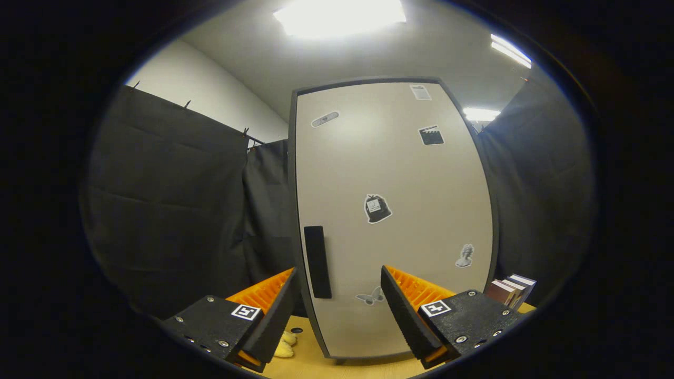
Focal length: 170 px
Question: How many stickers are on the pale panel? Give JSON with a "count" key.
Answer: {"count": 5}

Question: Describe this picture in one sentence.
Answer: A wide-angle view past two orange-and-black gripper fingers shows a pale door-like panel with a dark frame, a black handle and several stickers, with dark curtains around it.

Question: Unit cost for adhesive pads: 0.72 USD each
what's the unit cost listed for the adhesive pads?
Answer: The adhesive pads cost 0.72 USD each.

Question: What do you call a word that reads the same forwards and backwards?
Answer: It's called a palindrome.

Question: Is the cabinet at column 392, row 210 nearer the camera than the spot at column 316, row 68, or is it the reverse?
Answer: the cabinet at column 392, row 210

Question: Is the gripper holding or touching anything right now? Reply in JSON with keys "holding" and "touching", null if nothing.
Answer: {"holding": null, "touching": null}

